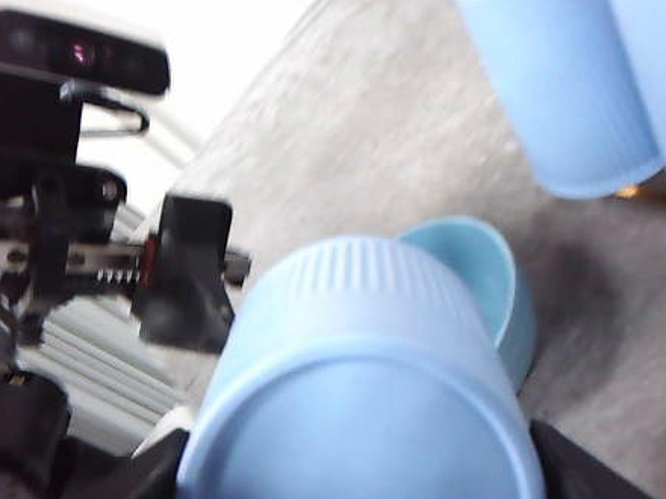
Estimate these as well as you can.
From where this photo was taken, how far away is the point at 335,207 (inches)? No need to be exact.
22 inches
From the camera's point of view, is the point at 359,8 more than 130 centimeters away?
no
